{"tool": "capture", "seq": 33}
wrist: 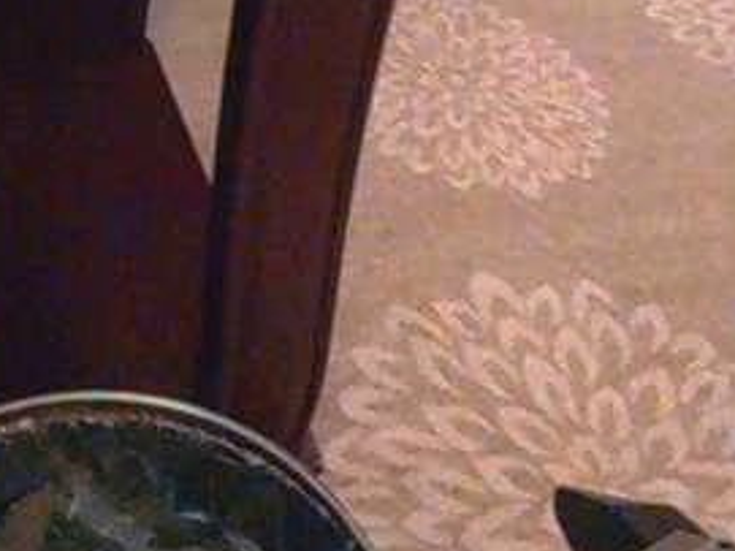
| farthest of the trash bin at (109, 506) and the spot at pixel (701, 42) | the spot at pixel (701, 42) |
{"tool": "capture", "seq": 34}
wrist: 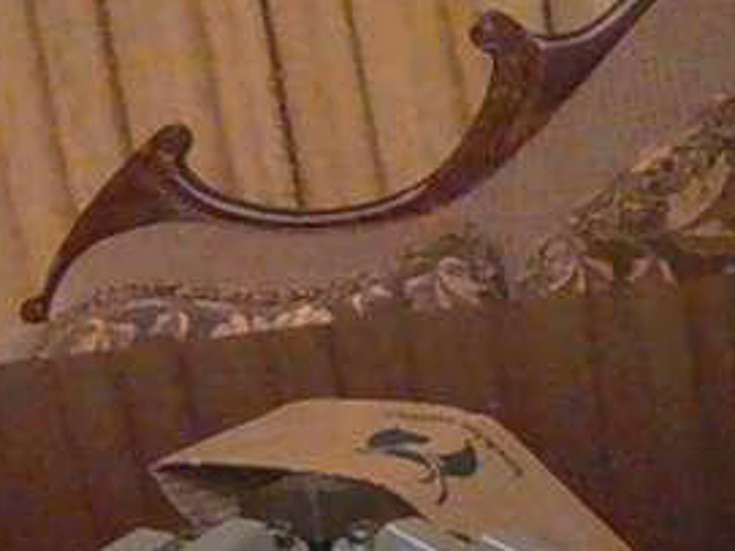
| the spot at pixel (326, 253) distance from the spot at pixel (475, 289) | 28.1 centimeters |
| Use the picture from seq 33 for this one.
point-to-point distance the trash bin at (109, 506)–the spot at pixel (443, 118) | 67.6 centimeters |
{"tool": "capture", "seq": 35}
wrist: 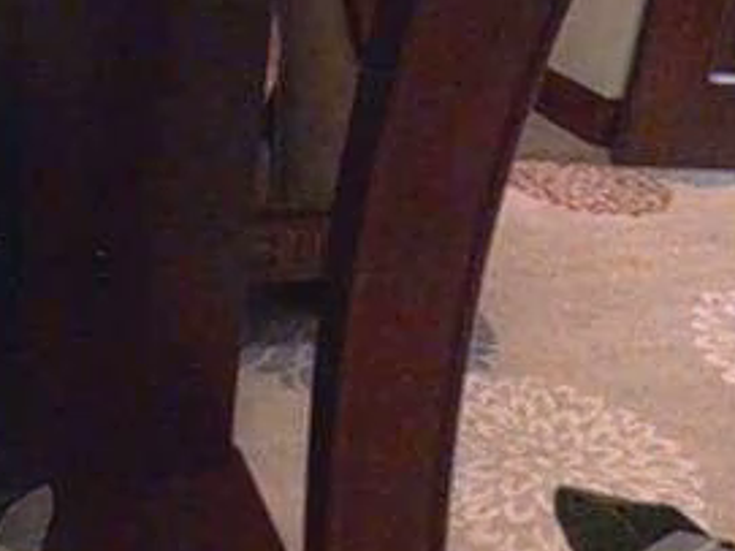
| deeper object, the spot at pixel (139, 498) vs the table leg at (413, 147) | the spot at pixel (139, 498) |
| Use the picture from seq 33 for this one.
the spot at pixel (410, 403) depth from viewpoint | 81.3 centimeters |
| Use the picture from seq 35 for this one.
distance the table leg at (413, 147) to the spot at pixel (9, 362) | 45.6 centimeters |
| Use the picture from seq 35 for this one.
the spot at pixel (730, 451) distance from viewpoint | 119.5 centimeters |
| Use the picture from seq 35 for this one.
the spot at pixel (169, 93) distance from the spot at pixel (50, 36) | 9.8 centimeters |
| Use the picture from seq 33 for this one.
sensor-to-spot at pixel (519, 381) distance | 85.7 centimeters |
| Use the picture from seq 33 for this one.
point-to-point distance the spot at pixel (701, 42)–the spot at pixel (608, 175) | 32.4 centimeters |
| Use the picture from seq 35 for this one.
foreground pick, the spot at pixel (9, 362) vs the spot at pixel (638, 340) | the spot at pixel (9, 362) |
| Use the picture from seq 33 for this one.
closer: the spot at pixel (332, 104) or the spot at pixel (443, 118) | the spot at pixel (332, 104) |
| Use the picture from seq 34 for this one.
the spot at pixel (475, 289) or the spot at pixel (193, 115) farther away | the spot at pixel (193, 115) |
